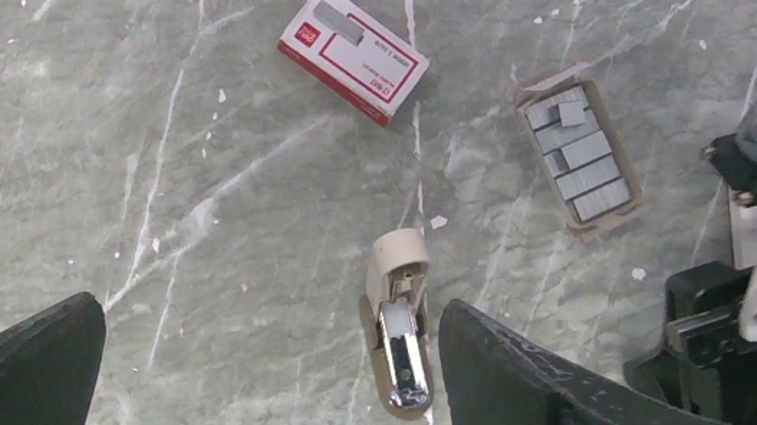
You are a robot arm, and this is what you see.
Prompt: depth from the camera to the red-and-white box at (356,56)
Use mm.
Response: approximately 307 mm

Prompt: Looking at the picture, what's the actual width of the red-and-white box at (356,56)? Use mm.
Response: approximately 40 mm

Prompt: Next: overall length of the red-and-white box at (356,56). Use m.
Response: approximately 0.068 m

